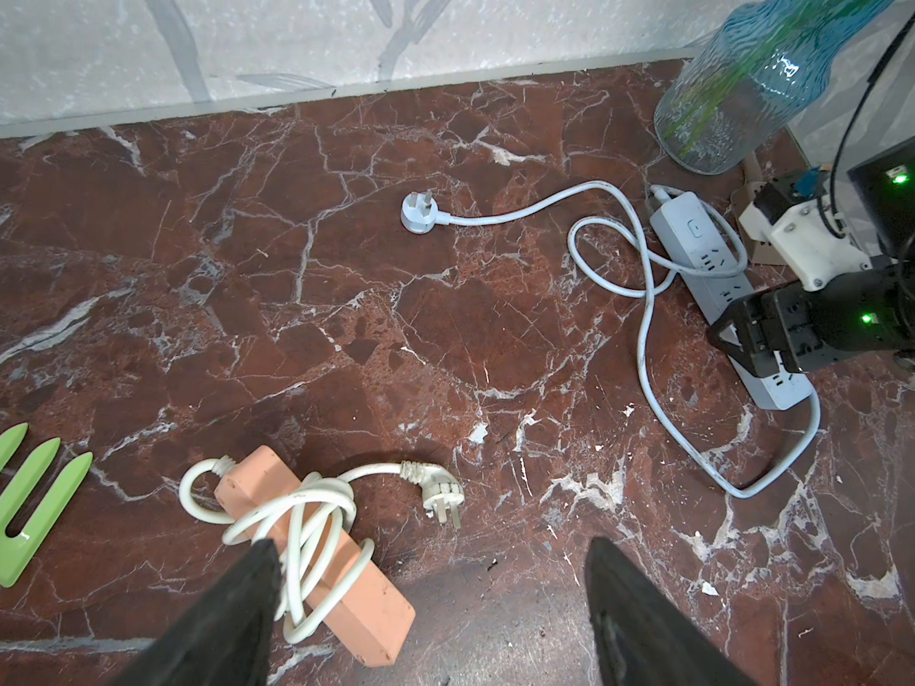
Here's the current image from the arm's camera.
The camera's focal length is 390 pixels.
Horizontal and vertical move so the jaws point at the plug at <414, 212>? Left: 0.017 m, then up: 0.021 m.
How far does the hand need to go straight ahead to be even with the orange power strip at <361, 587>? 0.097 m.
In which lateral direction, left or right, does the green hand fork at <8, 505> sit relative to the gripper? Left.
In gripper-forward terms, how far away is the green hand fork at <8, 505> from the tips? 0.136 m.
Say whether the orange power strip at <361, 587> is left of the gripper. Yes.
